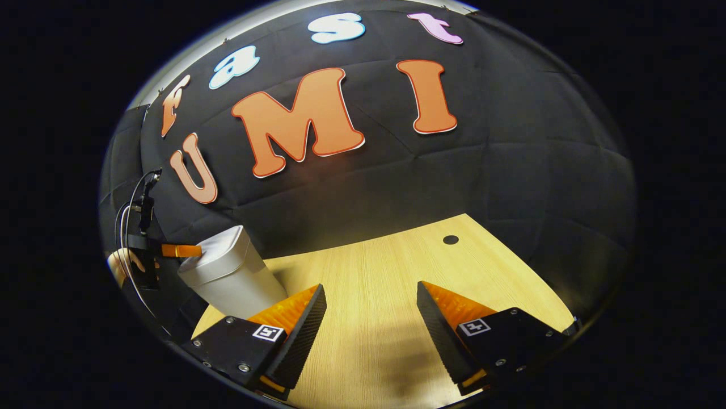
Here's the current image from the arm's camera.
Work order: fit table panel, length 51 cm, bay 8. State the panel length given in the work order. 51 cm
Please give distance of the garbage bin at (x=229, y=278) from the desktop at (x=385, y=272). 38.0cm
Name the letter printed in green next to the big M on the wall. No letter there is green; the I and U beside the M are orange.
in the picture how much farther away pixel (x=483, y=108) is than pixel (x=271, y=333) 35.3cm
Can you tell how far the desktop at (x=385, y=272) is from the camera? 45.1cm
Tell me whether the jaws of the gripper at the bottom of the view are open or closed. The jaws are open, with a wide gap between them.
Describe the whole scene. A fisheye view shows a light wooden table in front of a dark cloth backdrop decorated with large colourful letters. A pale container stands at the left, where another device with an orange finger reaches towards it. Two black and orange gripper jaws with square markers extend in from the bottom.
